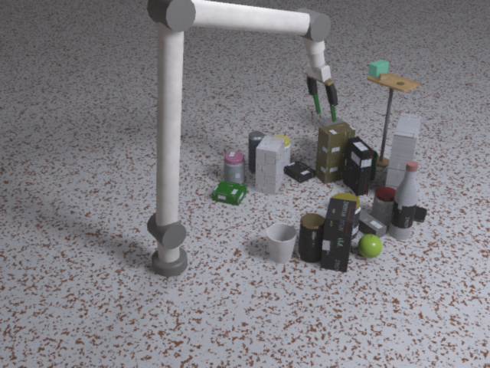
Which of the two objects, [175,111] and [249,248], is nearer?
[175,111]

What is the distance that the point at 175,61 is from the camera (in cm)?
116.8

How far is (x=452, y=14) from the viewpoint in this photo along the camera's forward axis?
3.42 metres

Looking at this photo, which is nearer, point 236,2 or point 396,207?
point 396,207

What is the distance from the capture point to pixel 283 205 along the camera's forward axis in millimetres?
1695

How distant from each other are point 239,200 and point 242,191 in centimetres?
3.4

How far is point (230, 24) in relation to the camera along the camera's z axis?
48.19 inches

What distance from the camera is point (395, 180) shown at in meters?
1.67

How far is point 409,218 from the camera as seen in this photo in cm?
151.5

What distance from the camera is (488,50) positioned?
9.423ft

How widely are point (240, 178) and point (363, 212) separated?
0.41 metres

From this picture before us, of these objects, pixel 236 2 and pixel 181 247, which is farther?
pixel 236 2

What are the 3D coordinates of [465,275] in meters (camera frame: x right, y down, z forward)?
(0.568, 0.236, 1.430)

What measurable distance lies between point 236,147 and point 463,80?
120.1cm

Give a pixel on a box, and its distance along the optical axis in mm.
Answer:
(357,166), 1688 mm

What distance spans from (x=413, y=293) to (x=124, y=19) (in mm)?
2600

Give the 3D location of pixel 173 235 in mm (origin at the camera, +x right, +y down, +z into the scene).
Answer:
(-177, 128, 1369)

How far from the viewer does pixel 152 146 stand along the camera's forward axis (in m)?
2.01
